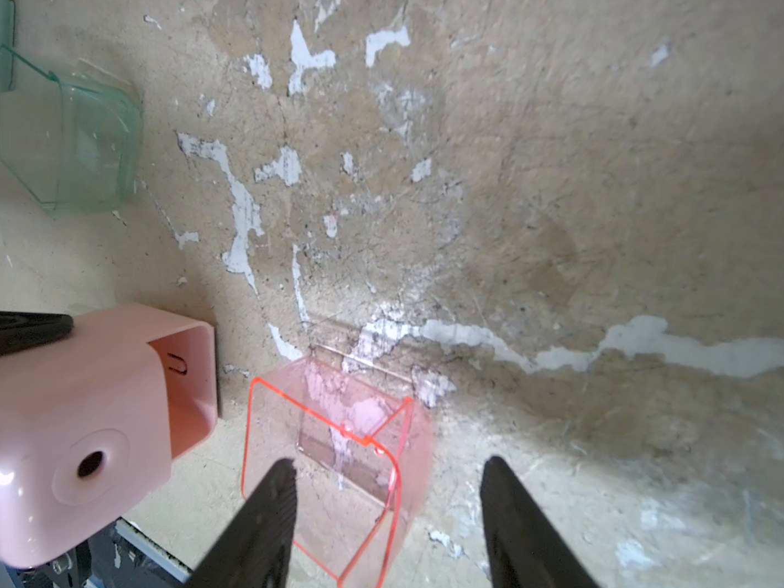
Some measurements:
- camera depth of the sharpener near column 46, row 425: 10.8 cm
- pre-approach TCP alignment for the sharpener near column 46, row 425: left: 9.9 cm; up: 0.1 cm
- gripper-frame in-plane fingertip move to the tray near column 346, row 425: left: 1.7 cm; down: 3.2 cm
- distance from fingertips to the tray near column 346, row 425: 5.8 cm
